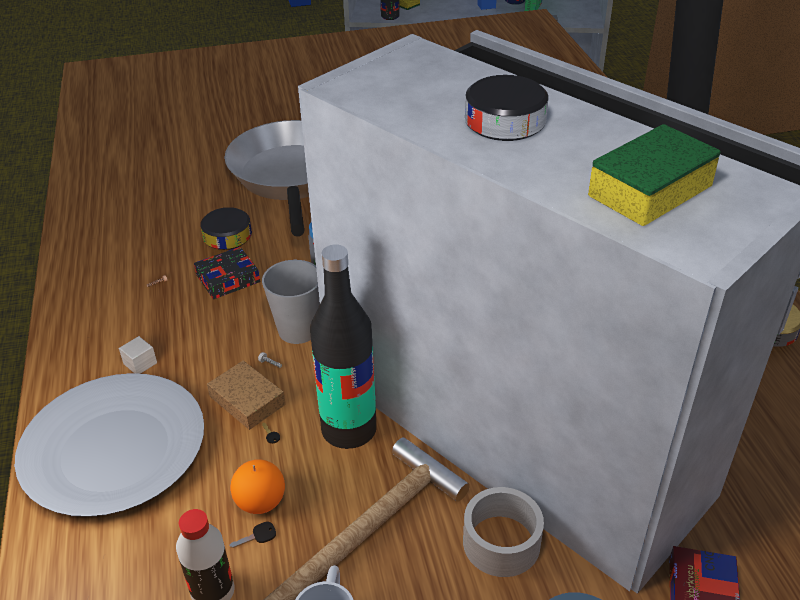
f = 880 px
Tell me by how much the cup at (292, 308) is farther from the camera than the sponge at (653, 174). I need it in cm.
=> 49.9 centimeters
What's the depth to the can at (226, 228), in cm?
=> 150.5 centimeters
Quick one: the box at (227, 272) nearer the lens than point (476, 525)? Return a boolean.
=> false
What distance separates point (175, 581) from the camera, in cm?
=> 103.3 centimeters
